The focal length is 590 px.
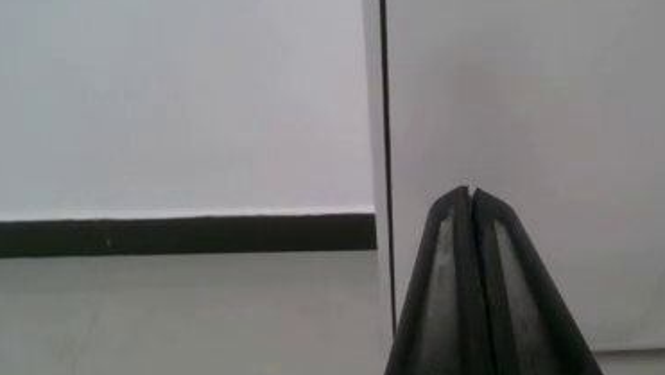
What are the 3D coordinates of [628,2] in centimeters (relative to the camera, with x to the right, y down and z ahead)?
(15.6, -9.8, 29.5)

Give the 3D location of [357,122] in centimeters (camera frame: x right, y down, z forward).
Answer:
(2.9, -6.9, 64.9)

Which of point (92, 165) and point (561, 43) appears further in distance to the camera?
point (92, 165)

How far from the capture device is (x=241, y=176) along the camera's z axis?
2.357 ft

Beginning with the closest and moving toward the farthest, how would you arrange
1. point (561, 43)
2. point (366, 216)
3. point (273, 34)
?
point (561, 43) → point (273, 34) → point (366, 216)

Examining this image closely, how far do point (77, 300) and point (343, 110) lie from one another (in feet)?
1.403

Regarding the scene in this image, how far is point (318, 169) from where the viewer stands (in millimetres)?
702

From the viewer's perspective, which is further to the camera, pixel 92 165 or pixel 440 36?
pixel 92 165

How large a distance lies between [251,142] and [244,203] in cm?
9.2

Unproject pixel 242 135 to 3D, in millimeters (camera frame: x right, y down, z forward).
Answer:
(-98, -56, 682)

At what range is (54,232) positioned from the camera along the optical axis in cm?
78.6

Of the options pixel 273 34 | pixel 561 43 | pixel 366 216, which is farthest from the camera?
pixel 366 216

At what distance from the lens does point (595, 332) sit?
501 mm

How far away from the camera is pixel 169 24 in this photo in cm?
60.8

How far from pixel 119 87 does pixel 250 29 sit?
0.160 m

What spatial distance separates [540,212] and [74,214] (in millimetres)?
597

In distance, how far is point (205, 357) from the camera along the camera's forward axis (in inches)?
28.09

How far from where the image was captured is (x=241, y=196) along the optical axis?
0.736 meters

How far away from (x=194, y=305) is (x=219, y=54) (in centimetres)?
32.4

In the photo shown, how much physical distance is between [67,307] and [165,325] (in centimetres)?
13.3

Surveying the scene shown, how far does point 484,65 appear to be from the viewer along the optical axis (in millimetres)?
326

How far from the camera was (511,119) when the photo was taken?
349 millimetres

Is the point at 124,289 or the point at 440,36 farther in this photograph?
the point at 124,289
